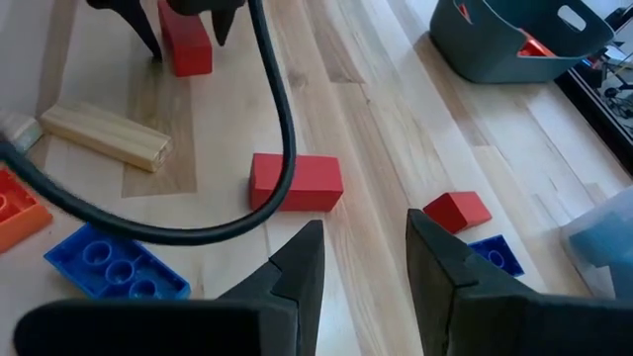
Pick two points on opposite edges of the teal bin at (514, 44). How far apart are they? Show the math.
Actual size ≈ 21.5 cm
Edges: (432, 42), (608, 42)
Size in pixels = 608 - 432 = 176 px
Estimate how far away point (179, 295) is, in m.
0.17
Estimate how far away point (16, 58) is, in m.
0.24
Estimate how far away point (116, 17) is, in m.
0.29
